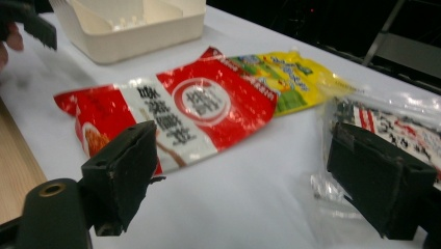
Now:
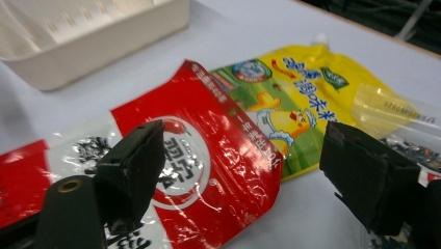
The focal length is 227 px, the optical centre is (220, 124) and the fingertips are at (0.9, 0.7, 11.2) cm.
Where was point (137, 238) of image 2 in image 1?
[187, 134]
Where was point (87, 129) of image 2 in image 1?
[142, 82]
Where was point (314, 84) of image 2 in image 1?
[292, 69]
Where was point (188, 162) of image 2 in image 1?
[215, 101]
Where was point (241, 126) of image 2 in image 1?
[249, 82]
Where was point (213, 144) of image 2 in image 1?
[231, 92]
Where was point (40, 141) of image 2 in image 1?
[111, 85]
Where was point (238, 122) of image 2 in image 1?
[248, 81]
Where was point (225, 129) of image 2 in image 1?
[239, 84]
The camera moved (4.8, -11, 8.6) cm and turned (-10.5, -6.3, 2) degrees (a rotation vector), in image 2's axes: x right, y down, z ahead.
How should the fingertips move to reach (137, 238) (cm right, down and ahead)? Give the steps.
Match in image 1: (187, 134)
Lens distortion: small
With the camera's turn undone = (187, 134) rotated by (10.5, 6.3, -2) degrees = (212, 93)
Parallax in y = 93 - 238 = -145 px
Pixels from centre = 93 - 124 = -31 px
Depth = (focal length * move down - pixels from centre * move ahead) / parallax = (227 * (-11) - (-31) * 8.6) / (-145) = (-2497 - (-266.6)) / (-145) = -2230.4 / (-145) = 15.4 cm
Right of the camera = (x - centre x) * depth / focal length = (137 - 220) * 15.4 / 227 = -5.6 cm
Down from the camera = (y - centre y) * depth / focal length = (238 - 124) * 15.4 / 227 = 7.7 cm
Offset = (right, down, depth) - fingertips = (-5.6, 7.7, 15.4) - (0.9, 0.7, 11.2) = (-6.5, 7.0, 4.2) cm
If I closed now, would that point be between the fingertips? no
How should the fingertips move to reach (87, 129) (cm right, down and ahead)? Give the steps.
Match in image 1: (142, 82)
Lens distortion: small
With the camera's turn undone = (142, 82) rotated by (10.5, 6.3, -2) degrees = (164, 41)
Parallax in y = 41 - 129 = -88 px
Pixels from centre = 41 - 124 = -83 px
Depth = (focal length * move down - pixels from centre * move ahead) / parallax = (227 * (-11) - (-83) * 8.6) / (-88) = (-2497 - (-713.8)) / (-88) = -1783.2 / (-88) = 20.3 cm
Right of the camera = (x - centre x) * depth / focal length = (87 - 220) * 20.3 / 227 = -11.9 cm
Down from the camera = (y - centre y) * depth / focal length = (129 - 124) * 20.3 / 227 = 0.4 cm
Offset = (right, down, depth) - fingertips = (-11.9, 0.4, 20.3) - (0.9, 0.7, 11.2) = (-12.8, -0.3, 9.1) cm
If I closed now, would that point be between the fingertips? no
